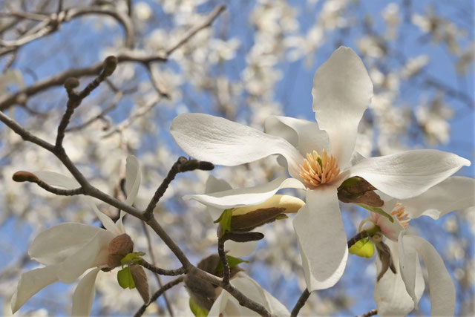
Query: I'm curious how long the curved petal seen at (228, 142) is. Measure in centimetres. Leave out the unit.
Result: 5.1
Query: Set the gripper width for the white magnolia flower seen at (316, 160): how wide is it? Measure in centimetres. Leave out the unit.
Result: 11.4
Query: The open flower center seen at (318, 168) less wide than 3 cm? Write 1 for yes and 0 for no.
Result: 1
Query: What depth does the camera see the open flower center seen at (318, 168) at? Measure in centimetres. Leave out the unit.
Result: 29.3
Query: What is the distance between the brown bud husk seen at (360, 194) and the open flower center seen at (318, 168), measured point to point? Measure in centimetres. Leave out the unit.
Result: 1.9
